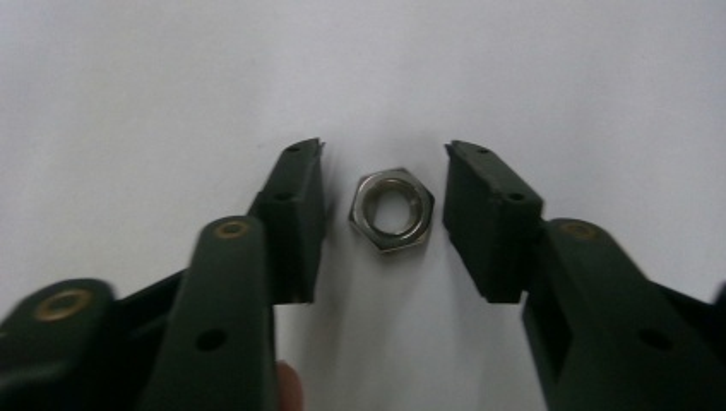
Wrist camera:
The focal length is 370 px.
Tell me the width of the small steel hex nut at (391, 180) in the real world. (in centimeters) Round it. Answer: Approximately 2 centimeters.
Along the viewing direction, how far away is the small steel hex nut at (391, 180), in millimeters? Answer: Approximately 98 millimeters.
